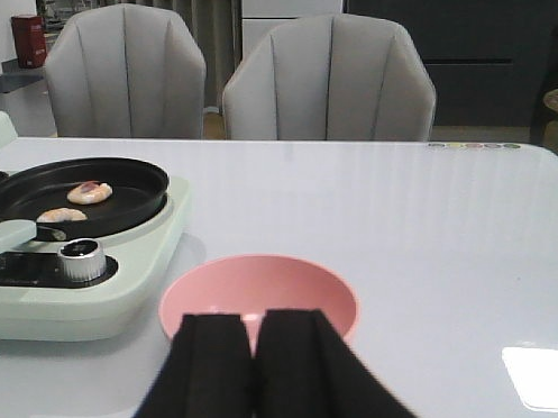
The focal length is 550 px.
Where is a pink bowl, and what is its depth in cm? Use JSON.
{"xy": [261, 296], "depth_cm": 42.3}
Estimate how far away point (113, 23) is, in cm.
177.7
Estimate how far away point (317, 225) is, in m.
0.61
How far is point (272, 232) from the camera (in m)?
0.60
